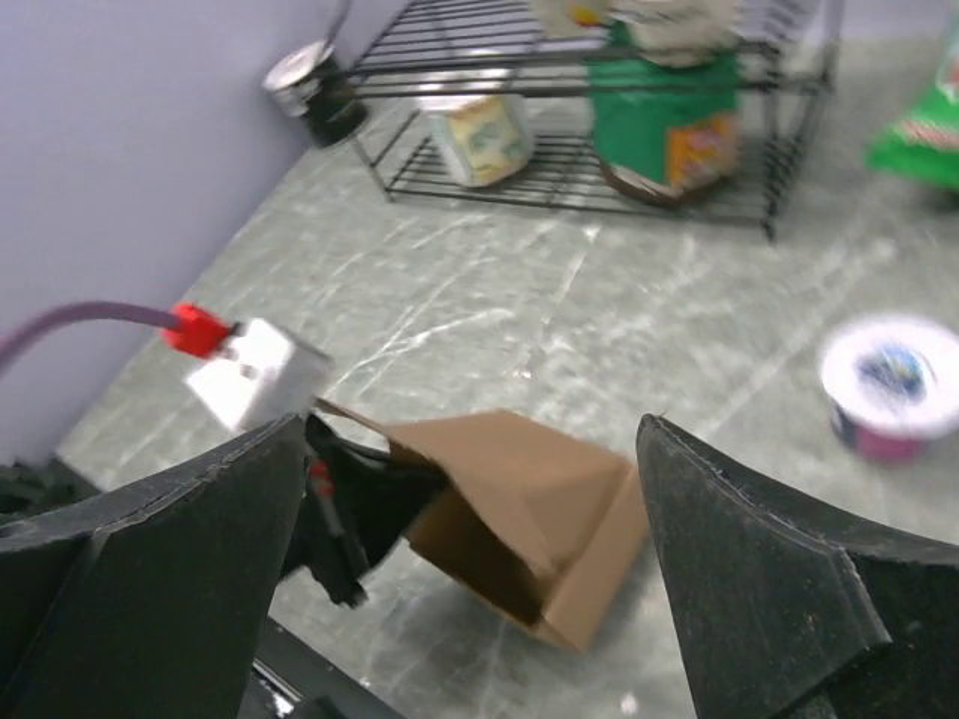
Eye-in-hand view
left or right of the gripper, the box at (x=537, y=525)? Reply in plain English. Relative to the gripper, the box at (x=537, y=525) is on the right.
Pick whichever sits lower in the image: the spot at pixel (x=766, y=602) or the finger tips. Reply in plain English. In the image, the spot at pixel (x=766, y=602) appears lower than the finger tips.
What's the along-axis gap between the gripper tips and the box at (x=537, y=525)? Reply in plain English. Projected onto the approach axis, the distance from the fingertips to the box at (x=537, y=525) comes to 4.2 cm.
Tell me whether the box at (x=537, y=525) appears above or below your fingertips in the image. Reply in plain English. The box at (x=537, y=525) appears below the fingertips in the image.
